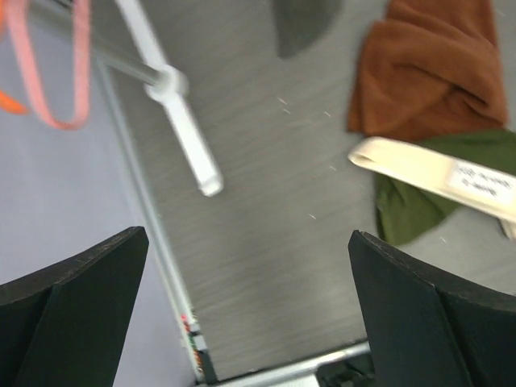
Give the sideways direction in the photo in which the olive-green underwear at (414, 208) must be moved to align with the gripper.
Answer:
left
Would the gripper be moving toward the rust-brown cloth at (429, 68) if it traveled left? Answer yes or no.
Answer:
No.
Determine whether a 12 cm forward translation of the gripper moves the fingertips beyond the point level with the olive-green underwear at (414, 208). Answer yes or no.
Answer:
No.
